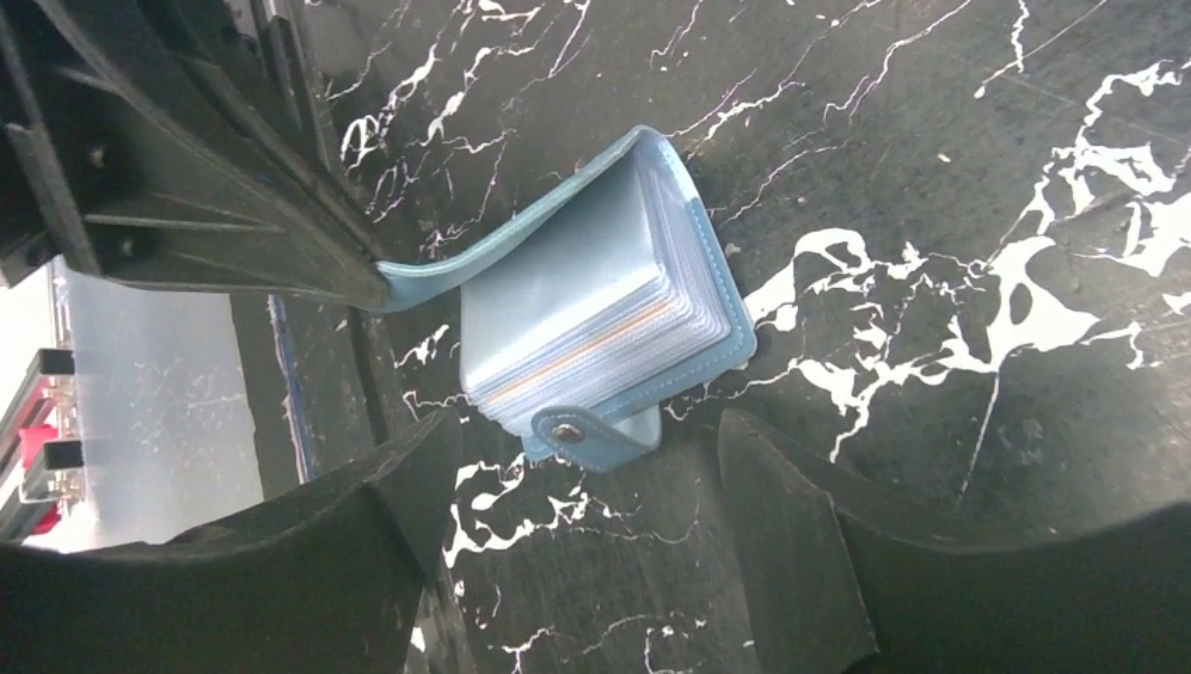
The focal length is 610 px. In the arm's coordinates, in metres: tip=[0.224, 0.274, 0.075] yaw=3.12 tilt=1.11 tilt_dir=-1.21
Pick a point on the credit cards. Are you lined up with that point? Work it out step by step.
Credit cards: at (620, 336)
Where the gripper would land if lowered straight down: (705, 417)
Gap right in the picture ≈ -0.007 m
Gap up in the picture ≈ 0.024 m
Picture right, in the arm's axes = (cos(yaw), sin(yaw)) = (cos(3.12), sin(3.12)) = (-1.000, 0.022)
Picture up, in the arm's axes = (-sin(yaw), cos(yaw)) = (-0.022, -1.000)
Move = gap right * picture right + gap up * picture up = -0.007 * (-1.000, 0.022) + 0.024 * (-0.022, -1.000) = (0.006, -0.024) m
New position = tip + move = (0.224, 0.274) + (0.006, -0.024) = (0.230, 0.250) m
Distance to move = sqrt(0.006^2 + (-0.024)^2) = 0.025 m
Lined up (within 0.02 m)? 0.025 >= 0.02, so no
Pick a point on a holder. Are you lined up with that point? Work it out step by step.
Holder: at (704, 301)
Where the gripper would land if lowered straight down: (705, 417)
Gap right in the picture ≈ 0.014 m
Gap up in the picture ≈ 0.033 m
Picture right, in the arm's axes = (cos(yaw), sin(yaw)) = (cos(3.12), sin(3.12)) = (-1.000, 0.022)
Picture up, in the arm's axes = (-sin(yaw), cos(yaw)) = (-0.022, -1.000)
Move = gap right * picture right + gap up * picture up = 0.014 * (-1.000, 0.022) + 0.033 * (-0.022, -1.000) = (-0.015, -0.033) m
New position = tip + move = (0.224, 0.274) + (-0.015, -0.033) = (0.209, 0.241) m
Distance to move = sqrt((-0.015)^2 + (-0.033)^2) = 0.036 m
Lined up (within 0.02 m)? 0.036 >= 0.02, so no
